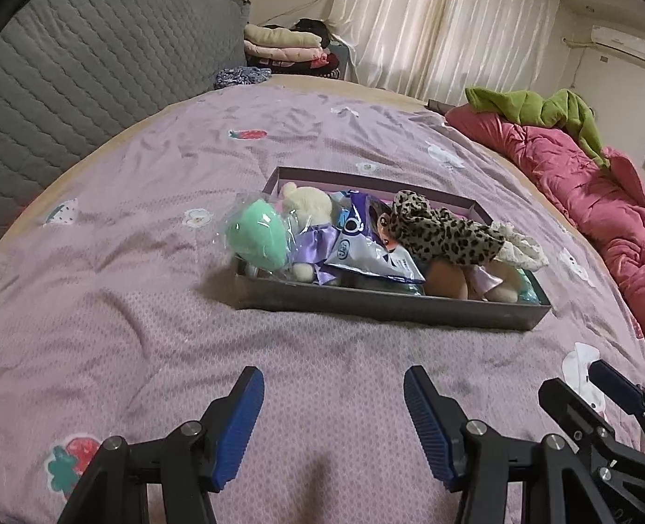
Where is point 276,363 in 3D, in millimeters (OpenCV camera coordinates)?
(-32, 68, 184)

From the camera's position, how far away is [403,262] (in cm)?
21.7

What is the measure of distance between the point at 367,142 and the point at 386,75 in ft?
7.816

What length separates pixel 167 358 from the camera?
16.8 centimetres

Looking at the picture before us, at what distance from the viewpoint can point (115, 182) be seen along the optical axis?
326 mm

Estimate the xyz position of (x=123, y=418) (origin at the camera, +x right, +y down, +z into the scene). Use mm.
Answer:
(-134, 97, 133)

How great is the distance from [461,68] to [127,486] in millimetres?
3180

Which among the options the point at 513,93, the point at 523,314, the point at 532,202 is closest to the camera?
the point at 523,314

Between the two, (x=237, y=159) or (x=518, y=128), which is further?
(x=518, y=128)

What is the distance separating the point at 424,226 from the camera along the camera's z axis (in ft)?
0.715

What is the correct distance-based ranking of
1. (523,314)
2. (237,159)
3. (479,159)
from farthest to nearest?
(479,159), (237,159), (523,314)

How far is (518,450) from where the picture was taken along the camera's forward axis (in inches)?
2.18

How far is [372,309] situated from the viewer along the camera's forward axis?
0.699 ft

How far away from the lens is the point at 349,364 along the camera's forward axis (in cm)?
19.4

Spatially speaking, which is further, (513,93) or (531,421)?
(513,93)

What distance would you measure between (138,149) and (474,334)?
0.576 meters

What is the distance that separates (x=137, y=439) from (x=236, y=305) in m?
0.123

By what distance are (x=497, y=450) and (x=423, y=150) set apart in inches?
25.33

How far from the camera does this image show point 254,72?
1181 mm

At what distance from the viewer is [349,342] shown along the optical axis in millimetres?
204

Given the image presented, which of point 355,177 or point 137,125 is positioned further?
point 137,125

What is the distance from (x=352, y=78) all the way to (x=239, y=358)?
9.282 ft

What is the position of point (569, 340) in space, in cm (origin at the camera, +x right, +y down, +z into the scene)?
(28.8, 8.1, 23.2)
